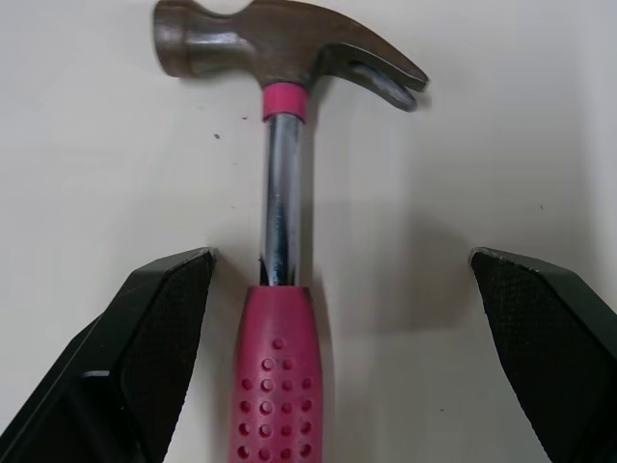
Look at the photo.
<question>Estimate the distance from the camera to point <238, 272>. Answer in a sentence.</question>
<answer>The depth is 10.0 cm.</answer>
<question>What is the depth value of point <403, 417>? Tell me briefly.</question>
<answer>Roughly 9.7 cm.</answer>
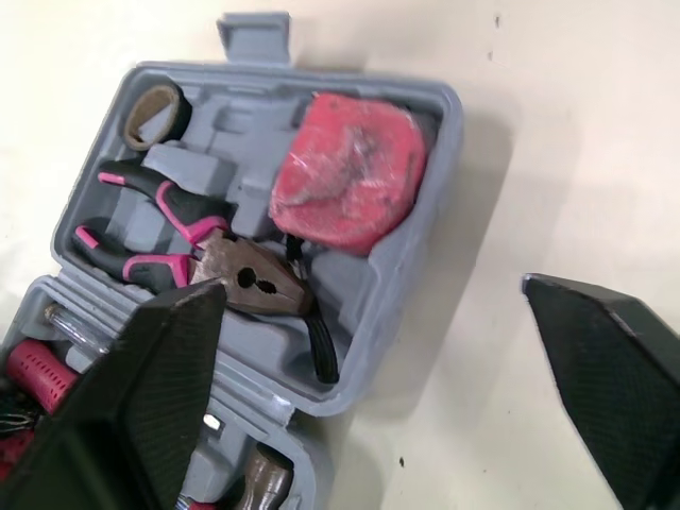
<question>Estimate the distance from the camera to point <499, 463>. Answer in a sentence.</question>
<answer>The depth is 12.2 cm.</answer>
<question>What is the depth value of point <302, 66>? Tell me briefly.</question>
<answer>Roughly 18.9 cm.</answer>
